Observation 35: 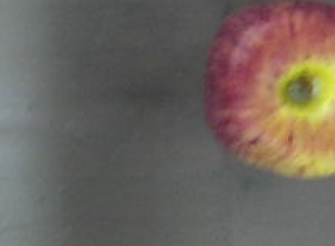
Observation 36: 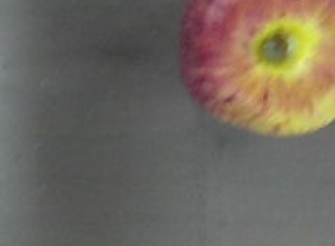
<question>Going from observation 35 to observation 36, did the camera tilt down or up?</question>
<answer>Down</answer>
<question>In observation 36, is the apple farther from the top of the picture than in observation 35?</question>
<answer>No</answer>
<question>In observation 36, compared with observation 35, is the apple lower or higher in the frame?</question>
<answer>Higher</answer>
